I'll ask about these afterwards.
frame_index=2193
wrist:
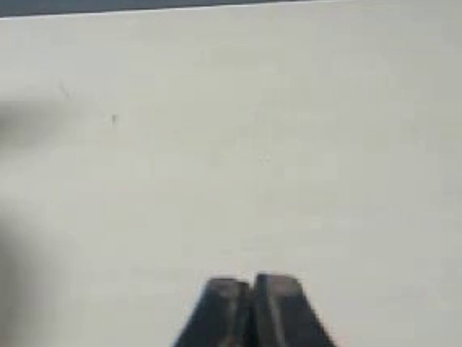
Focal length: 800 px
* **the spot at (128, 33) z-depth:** 640 millimetres
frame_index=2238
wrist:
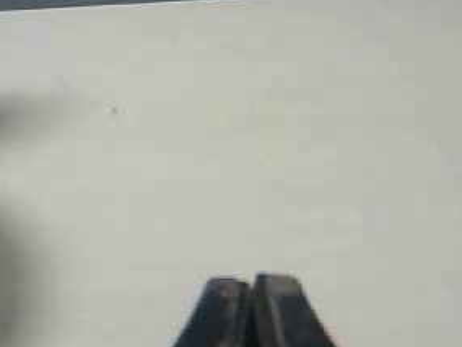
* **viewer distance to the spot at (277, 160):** 477 millimetres
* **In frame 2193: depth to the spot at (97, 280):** 407 millimetres
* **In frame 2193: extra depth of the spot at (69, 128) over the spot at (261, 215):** 86 millimetres
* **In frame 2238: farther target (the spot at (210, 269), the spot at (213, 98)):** the spot at (213, 98)
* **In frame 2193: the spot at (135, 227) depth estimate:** 440 millimetres
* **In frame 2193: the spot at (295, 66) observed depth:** 580 millimetres
